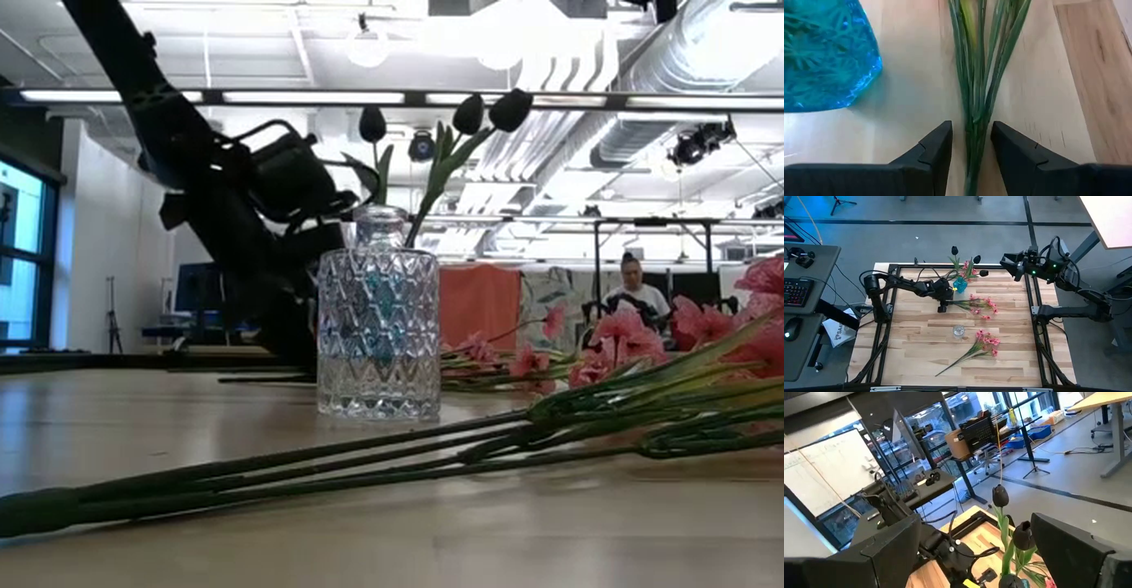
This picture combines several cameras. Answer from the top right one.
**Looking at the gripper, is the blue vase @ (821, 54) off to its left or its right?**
left

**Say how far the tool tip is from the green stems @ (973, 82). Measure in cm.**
3.0

